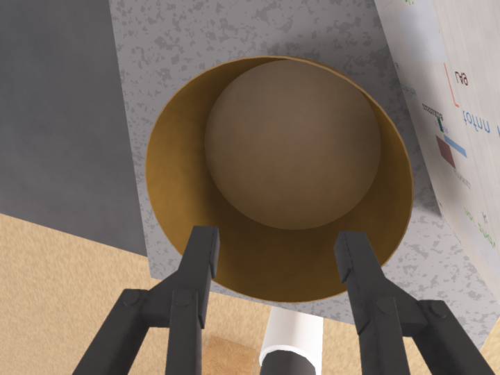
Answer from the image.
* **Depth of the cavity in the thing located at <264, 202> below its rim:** 4 inches
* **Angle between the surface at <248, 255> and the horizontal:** 89 degrees
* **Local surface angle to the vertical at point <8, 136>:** 90 degrees
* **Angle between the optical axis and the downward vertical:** 29 degrees
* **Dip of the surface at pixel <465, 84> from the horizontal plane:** 90 degrees
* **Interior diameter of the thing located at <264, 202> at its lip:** 7 inches
